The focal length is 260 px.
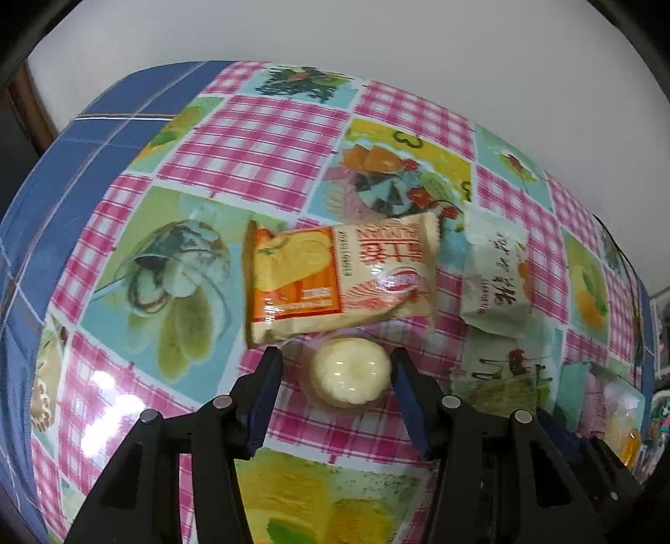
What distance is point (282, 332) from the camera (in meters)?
0.112

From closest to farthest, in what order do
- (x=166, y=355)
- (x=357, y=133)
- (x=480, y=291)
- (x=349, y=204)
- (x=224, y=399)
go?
(x=224, y=399) < (x=166, y=355) < (x=480, y=291) < (x=349, y=204) < (x=357, y=133)

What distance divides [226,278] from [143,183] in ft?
0.384

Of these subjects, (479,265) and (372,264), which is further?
(479,265)

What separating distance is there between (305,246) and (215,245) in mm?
63

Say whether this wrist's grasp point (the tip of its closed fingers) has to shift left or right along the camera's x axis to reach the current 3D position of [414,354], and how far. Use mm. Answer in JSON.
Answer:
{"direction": "right", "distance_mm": 46}

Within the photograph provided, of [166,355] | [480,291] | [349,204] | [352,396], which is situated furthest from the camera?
[349,204]

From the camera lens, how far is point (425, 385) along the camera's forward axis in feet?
0.288

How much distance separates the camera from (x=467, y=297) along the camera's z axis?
0.466ft

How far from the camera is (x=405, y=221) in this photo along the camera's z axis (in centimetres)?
12.3

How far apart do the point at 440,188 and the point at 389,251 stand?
0.334ft

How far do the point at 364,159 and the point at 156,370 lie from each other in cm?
19.4

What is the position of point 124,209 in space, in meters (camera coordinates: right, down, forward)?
(-0.157, -0.059, 0.139)

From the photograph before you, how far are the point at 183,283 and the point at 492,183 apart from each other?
256mm

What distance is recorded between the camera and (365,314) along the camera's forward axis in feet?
0.374

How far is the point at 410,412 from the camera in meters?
0.084

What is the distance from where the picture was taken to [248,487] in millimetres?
99

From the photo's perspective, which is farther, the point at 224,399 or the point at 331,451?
the point at 331,451

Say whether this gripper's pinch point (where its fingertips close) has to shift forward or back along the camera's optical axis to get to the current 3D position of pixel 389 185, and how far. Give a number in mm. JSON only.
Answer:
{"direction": "forward", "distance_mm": 37}

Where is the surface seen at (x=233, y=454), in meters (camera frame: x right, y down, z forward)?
(-0.029, 0.048, 0.058)

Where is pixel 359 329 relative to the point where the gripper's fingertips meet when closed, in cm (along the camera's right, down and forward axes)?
(1.4, -1.2, 0.6)

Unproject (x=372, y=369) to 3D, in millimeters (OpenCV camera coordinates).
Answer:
(16, 33, 99)

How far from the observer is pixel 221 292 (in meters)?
0.132

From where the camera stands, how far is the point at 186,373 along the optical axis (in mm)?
115

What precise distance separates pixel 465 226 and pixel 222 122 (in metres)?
0.212

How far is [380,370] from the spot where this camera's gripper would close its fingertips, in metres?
0.036
